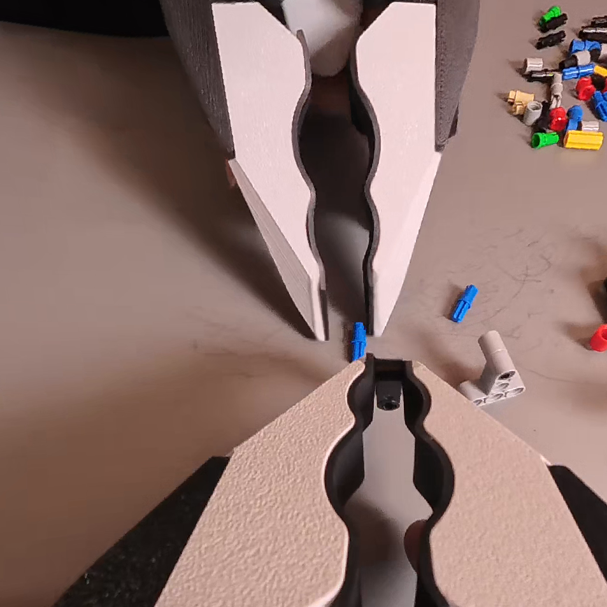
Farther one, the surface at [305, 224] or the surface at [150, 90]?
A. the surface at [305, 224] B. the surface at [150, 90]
B.

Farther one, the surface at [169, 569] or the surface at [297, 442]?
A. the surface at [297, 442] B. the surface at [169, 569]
A.

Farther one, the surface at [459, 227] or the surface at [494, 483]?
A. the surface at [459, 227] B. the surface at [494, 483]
A.

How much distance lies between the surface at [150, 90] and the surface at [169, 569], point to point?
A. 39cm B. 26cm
B.

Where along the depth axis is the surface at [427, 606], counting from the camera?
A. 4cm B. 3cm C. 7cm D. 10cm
C.

